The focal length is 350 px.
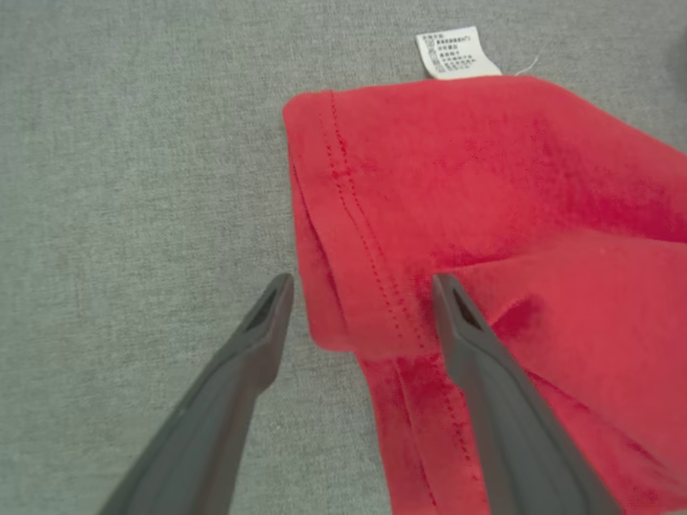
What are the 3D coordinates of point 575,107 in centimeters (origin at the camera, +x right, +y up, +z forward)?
(8.1, 5.2, 11.5)

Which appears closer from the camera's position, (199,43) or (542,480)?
(542,480)

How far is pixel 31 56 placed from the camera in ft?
0.414

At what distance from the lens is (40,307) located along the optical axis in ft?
0.384

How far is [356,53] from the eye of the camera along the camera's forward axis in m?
0.126

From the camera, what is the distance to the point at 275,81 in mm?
125

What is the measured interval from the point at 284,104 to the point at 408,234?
0.064m

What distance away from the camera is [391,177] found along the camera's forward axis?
11.8cm

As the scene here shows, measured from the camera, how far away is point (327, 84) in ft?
0.409

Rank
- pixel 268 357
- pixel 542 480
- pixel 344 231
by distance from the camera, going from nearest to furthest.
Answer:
1. pixel 542 480
2. pixel 268 357
3. pixel 344 231

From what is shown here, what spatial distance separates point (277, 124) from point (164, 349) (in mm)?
85

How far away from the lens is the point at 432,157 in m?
0.119

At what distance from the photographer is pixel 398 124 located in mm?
118

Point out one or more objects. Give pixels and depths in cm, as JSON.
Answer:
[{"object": "hem", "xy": [332, 214], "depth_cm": 11.5}]

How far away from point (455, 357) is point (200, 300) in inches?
3.23

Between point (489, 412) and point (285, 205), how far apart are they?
0.086 meters

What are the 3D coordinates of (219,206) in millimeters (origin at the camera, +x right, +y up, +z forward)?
(-42, 17, 119)

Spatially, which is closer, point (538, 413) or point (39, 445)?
point (538, 413)
